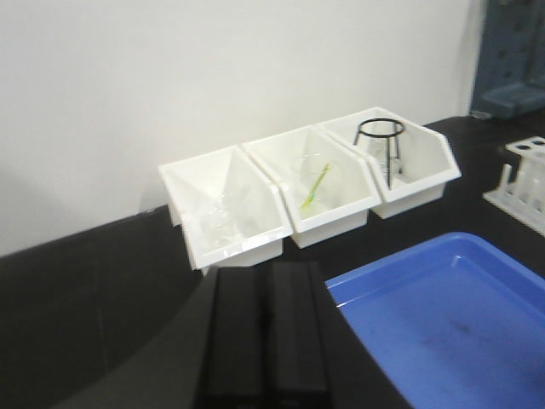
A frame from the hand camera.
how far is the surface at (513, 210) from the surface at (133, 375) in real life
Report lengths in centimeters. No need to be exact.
77cm.
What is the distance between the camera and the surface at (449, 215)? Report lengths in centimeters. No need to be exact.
73cm.
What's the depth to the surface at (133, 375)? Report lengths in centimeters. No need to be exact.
7cm.
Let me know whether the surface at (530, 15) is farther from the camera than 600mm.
Yes.
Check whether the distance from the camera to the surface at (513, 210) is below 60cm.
No.
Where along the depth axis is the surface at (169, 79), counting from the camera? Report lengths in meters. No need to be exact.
0.75m.
